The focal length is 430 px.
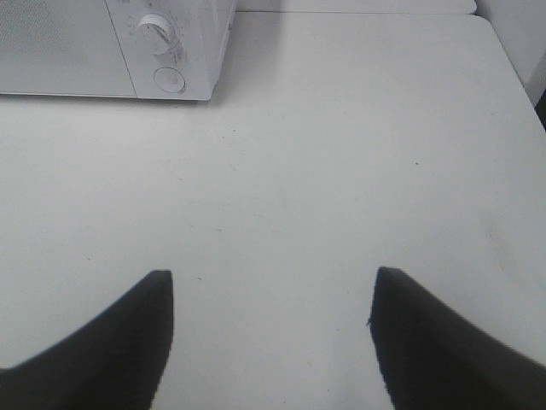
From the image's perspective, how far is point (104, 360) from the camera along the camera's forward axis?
0.073 meters

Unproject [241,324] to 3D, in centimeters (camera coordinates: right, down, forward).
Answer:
(-2.7, 11.6, 36.5)

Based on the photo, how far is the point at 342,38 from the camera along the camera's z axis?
654mm

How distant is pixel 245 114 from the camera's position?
21.26 inches

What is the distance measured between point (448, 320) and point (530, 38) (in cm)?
60.8

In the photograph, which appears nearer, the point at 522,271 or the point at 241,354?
the point at 241,354

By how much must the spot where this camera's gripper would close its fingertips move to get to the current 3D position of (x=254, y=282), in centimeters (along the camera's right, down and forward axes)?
(-1.7, 5.5, 27.0)

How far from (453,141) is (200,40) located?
12.31 inches

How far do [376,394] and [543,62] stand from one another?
46.4cm

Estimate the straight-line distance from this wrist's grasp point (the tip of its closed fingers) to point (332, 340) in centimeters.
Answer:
25.8

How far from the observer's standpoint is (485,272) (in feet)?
1.297

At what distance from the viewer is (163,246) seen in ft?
1.363

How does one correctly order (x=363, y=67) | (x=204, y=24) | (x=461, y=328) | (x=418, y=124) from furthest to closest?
(x=363, y=67) → (x=418, y=124) → (x=204, y=24) → (x=461, y=328)

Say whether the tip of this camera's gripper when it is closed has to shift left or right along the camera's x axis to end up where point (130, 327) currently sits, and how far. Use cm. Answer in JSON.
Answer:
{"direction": "left", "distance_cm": 2.9}

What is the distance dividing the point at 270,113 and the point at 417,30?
0.301 metres

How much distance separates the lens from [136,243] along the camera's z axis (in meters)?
0.419

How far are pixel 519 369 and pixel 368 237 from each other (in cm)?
35.4

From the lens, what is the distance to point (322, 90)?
0.572 m

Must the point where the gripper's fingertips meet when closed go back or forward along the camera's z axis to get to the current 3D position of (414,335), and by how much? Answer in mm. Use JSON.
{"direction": "back", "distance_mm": 28}

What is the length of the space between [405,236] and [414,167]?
96mm

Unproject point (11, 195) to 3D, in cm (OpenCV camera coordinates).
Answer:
(-27.9, 0.7, 45.9)

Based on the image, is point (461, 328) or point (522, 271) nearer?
point (461, 328)

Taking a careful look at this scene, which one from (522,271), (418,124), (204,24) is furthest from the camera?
(418,124)

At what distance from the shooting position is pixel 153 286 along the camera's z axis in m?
0.102

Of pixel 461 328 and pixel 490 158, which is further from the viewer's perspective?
pixel 490 158

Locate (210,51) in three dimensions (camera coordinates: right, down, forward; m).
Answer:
(-0.074, -0.160, 0.501)

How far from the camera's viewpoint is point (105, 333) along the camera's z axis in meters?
0.082
